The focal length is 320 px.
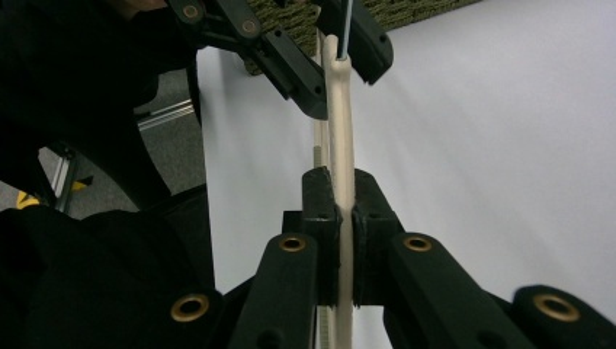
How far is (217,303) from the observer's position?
0.189 ft

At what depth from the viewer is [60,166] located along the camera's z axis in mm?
1298

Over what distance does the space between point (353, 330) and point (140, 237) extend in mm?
219

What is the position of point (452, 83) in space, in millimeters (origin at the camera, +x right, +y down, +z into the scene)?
(129, -80, 279)

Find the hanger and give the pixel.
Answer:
[342,131]

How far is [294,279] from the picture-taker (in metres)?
0.060

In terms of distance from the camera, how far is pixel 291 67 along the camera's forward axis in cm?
12.0

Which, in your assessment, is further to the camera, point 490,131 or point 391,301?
point 490,131

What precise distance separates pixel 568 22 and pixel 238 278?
14.47 inches

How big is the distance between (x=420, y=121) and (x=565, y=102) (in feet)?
0.360

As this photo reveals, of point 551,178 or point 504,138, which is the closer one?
point 551,178

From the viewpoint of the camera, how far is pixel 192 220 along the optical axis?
357 mm

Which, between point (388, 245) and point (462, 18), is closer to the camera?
point (388, 245)

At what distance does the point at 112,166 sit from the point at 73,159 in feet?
3.724

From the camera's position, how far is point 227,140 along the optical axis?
0.970 feet

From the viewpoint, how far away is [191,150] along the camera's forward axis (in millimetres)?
1273

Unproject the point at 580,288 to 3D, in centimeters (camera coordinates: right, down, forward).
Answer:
(15.2, 6.4, 17.5)

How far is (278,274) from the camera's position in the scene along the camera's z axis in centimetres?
6.2
